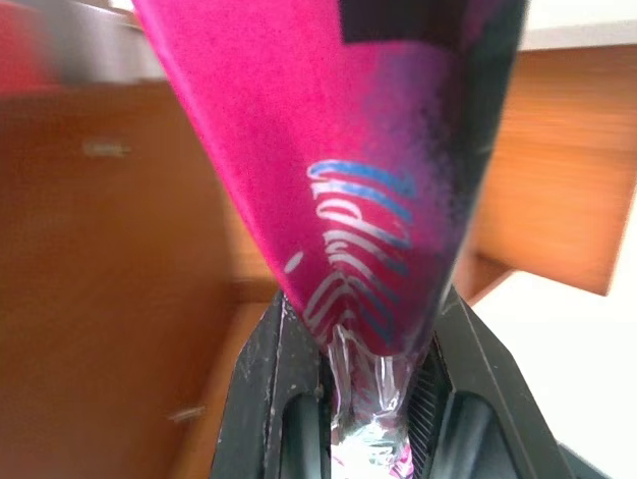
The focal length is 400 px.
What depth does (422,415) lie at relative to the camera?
0.066 m

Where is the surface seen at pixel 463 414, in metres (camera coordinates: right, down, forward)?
(0.022, 0.027, 0.060)

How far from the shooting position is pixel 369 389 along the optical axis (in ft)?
0.220

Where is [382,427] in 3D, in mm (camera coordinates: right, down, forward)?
(11, 33, 70)

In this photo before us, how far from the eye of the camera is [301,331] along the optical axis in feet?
0.221

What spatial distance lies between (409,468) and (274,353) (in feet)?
0.117

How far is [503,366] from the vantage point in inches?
2.48

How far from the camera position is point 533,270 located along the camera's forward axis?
13.29 inches

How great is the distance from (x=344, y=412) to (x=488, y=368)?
0.084ft

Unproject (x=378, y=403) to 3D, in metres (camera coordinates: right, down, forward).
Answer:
(0.010, 0.028, 0.067)

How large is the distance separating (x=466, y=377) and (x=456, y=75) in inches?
1.70

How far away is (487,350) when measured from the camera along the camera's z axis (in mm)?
65

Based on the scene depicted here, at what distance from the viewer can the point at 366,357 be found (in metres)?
0.065

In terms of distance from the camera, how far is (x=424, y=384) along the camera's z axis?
0.214 ft

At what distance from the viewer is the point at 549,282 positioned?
0.338 meters
